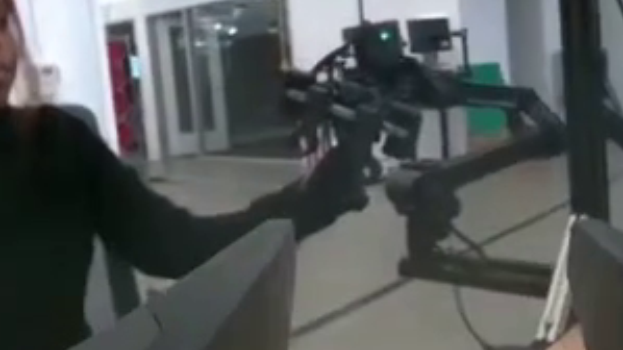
is point (592,19) closer than 30 cm to the camera
(Y/N) N
How far away does point (23,198) sit from the point where this was shot in cm? Just the number. 89.1
I want to know how far point (601,284) is from the camera. Measure in cm. Just the number. 9.2
